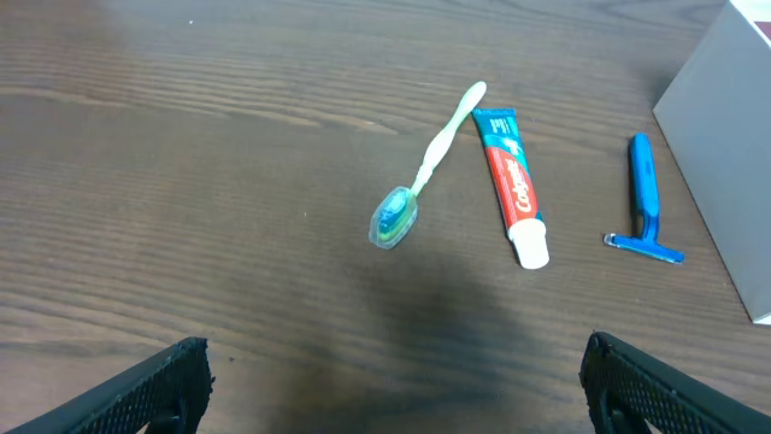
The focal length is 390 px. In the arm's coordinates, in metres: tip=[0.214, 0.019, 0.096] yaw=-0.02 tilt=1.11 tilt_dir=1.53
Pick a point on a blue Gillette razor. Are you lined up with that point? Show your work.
Blue Gillette razor: pixel (643, 245)
Spot straight below the gripper: (376, 433)
Error right in the picture ≈ 0.159 m
Error up in the picture ≈ 0.100 m
Picture right, in the arm's axes = (cos(yaw), sin(yaw)) = (cos(-0.02), sin(-0.02)) = (1.000, -0.020)
Picture up, in the arm's axes = (-sin(yaw), cos(yaw)) = (0.020, 1.000)
Move = error right × picture right + error up × picture up = 0.159 × (1.000, -0.020) + 0.100 × (0.020, 1.000) = (0.161, 0.097) m
New position = tip + move = (0.214, 0.019) + (0.161, 0.097) = (0.375, 0.116) m
Distance to move = √(0.161² + 0.097²) = 0.188 m
Lined up (within 0.02 m)? 0.188 ≥ 0.02, so no
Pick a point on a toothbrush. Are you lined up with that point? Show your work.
Toothbrush: pixel (394, 216)
Spot straight below the gripper: (376, 433)
Error right in the picture ≈ 0.008 m
Error up in the picture ≈ 0.113 m
Picture right, in the arm's axes = (cos(yaw), sin(yaw)) = (cos(-0.02), sin(-0.02)) = (1.000, -0.020)
Picture up, in the arm's axes = (-sin(yaw), cos(yaw)) = (0.020, 1.000)
Move = error right × picture right + error up × picture up = 0.008 × (1.000, -0.020) + 0.113 × (0.020, 1.000) = (0.010, 0.113) m
New position = tip + move = (0.214, 0.019) + (0.010, 0.113) = (0.224, 0.132) m
Distance to move = √(0.010² + 0.113²) = 0.113 m
Lined up (within 0.02 m)? 0.113 ≥ 0.02, so no
